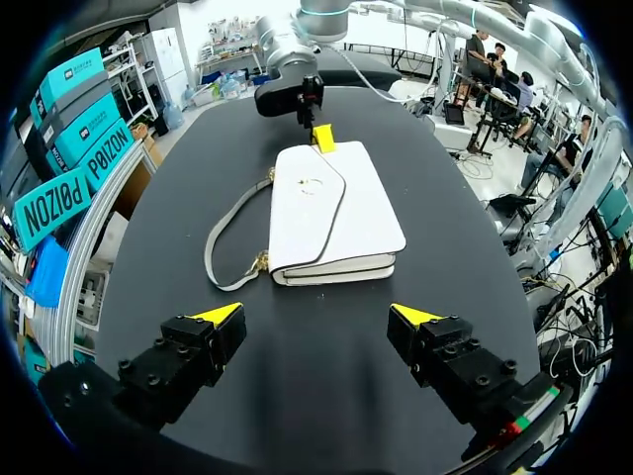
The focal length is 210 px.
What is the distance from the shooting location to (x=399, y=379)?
165 mm

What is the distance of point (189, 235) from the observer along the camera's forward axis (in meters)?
0.284

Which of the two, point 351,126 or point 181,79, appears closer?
point 351,126

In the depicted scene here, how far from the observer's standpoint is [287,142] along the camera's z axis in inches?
15.95

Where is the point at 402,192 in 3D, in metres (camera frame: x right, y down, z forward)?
(0.136, -0.069, 0.307)

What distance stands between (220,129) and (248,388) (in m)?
0.591

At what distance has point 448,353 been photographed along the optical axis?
55 mm

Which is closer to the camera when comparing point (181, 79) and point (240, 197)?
point (240, 197)

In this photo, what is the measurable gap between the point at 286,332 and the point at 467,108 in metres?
4.019

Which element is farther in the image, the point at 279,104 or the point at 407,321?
the point at 279,104

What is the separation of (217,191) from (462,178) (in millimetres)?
460

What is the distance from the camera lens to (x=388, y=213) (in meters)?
0.208

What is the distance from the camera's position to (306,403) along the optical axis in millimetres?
159

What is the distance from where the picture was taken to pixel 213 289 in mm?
233

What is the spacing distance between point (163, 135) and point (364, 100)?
11.715 ft

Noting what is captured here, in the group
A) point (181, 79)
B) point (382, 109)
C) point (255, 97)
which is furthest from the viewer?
point (181, 79)

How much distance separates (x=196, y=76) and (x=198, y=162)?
4634 millimetres

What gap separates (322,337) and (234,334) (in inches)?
4.81

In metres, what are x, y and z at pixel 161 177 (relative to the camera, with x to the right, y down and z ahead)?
(-0.369, -0.139, 0.387)

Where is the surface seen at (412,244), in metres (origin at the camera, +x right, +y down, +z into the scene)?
(0.127, 0.012, 0.254)

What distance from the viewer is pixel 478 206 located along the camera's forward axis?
28.6cm

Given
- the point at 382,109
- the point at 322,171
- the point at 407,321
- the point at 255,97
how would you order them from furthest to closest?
1. the point at 382,109
2. the point at 255,97
3. the point at 322,171
4. the point at 407,321

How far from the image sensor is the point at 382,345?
18.9cm
